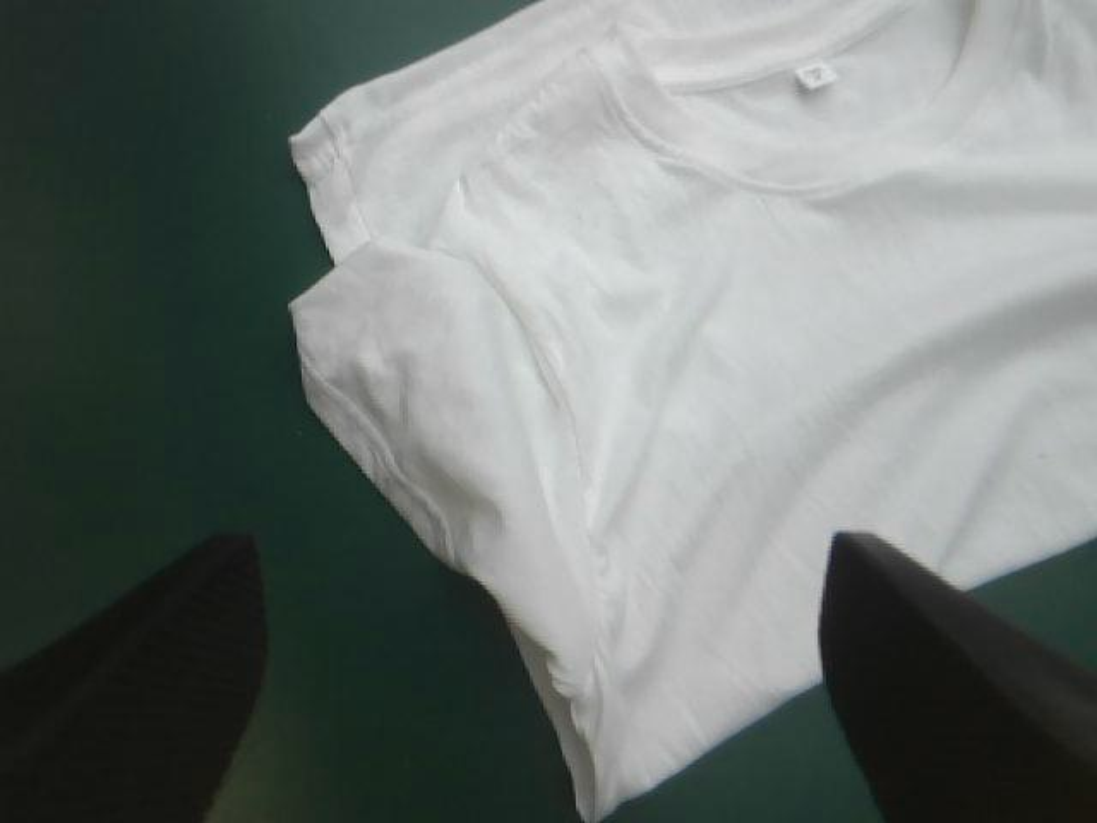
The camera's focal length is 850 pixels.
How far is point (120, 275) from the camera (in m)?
0.362
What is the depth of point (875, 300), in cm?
36.0
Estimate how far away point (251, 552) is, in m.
0.115
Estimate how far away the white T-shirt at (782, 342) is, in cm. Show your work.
Real size: about 24.9 cm
Edges: (608, 38), (898, 544)
Apparent size = sqrt((898 - 608)^2 + (544 - 38)^2) = 583 px
Distance from the camera = focal length * real size / apparent size = 850 * 24.9 / 583 = 36.3 cm
